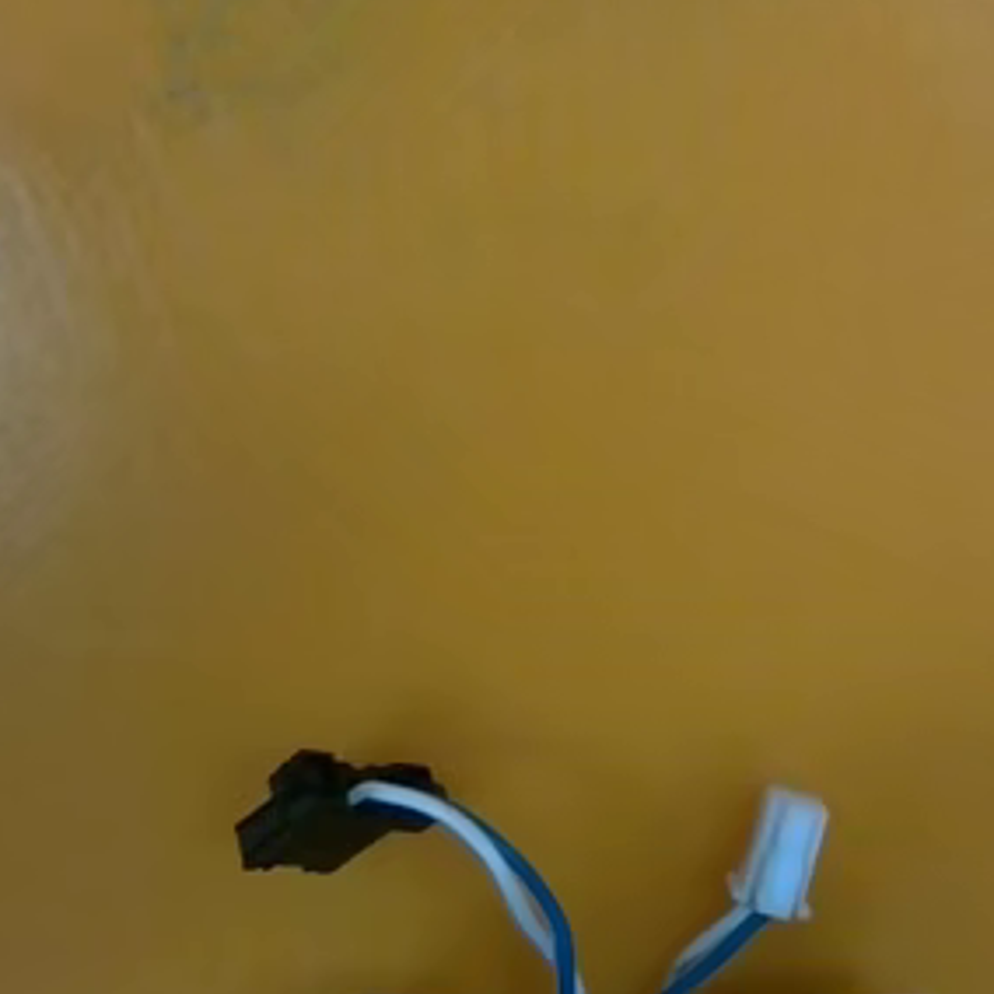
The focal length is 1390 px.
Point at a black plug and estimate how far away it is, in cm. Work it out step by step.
Pixel: (306, 810)
Endpoints: (255, 806), (430, 821)
Span in pixels = sqrt((430 - 255)**2 + (821 - 806)**2) = 176 px
Physical span ~ 1.3 cm
Depth = focal length * physical span / span in pixels = 1390 * 1.3 / 176 = 10.3 cm
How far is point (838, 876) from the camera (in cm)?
10.9
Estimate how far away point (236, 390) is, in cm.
10.2
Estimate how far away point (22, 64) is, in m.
0.099
